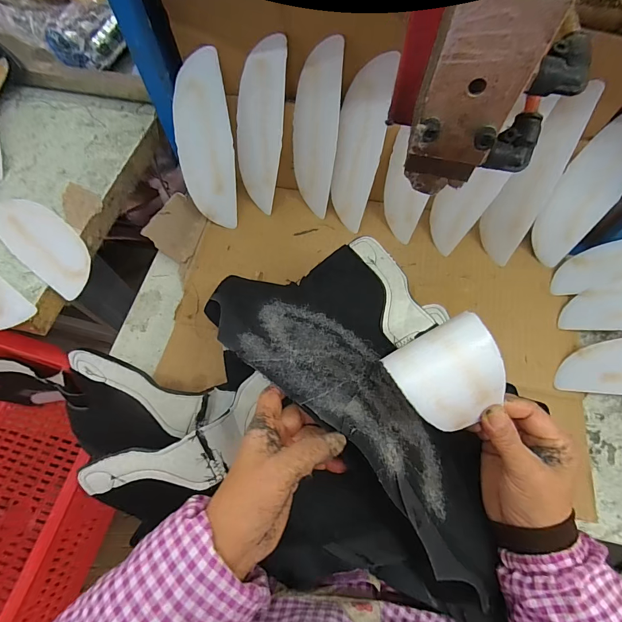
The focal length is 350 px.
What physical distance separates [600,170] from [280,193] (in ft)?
1.43

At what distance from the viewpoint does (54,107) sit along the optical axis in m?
0.60

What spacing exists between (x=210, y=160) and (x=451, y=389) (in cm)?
43.0

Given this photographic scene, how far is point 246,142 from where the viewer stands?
50.2 cm

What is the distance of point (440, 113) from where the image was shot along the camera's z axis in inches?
5.73

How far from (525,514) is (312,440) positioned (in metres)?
0.17

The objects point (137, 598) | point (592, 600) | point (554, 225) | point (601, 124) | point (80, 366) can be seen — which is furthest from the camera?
point (554, 225)

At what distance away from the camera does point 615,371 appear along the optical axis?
0.42 metres

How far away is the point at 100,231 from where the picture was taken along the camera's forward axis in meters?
0.51

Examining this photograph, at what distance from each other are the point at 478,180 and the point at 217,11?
37.3 cm

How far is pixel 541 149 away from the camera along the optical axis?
42.2 cm

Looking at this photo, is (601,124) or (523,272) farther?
(523,272)

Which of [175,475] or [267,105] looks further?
[267,105]

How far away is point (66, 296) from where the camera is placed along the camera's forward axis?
17.01 inches

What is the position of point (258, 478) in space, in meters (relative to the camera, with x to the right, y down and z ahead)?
(-0.035, 0.112, 0.236)

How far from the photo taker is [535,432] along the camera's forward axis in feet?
0.91

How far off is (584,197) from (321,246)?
1.159 feet

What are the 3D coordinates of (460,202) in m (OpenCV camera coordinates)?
(0.204, -0.149, 0.478)

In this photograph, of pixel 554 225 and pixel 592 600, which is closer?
pixel 592 600

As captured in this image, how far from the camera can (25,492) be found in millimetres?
687

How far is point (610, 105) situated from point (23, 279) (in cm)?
73.4

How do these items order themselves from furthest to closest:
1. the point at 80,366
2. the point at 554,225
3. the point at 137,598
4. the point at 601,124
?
the point at 554,225
the point at 601,124
the point at 80,366
the point at 137,598

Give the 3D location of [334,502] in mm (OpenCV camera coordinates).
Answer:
(22, 173, 319)
